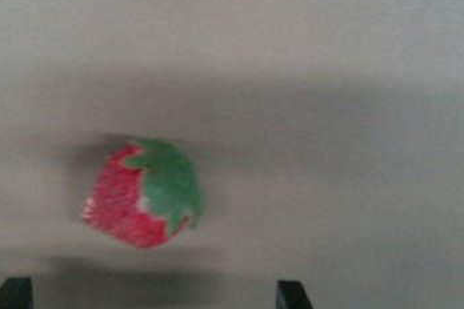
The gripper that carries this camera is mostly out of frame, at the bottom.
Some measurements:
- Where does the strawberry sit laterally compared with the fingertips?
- Left 0.2 cm.
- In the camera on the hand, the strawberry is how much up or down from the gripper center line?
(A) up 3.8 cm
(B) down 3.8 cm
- A
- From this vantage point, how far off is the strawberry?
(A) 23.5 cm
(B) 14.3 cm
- B
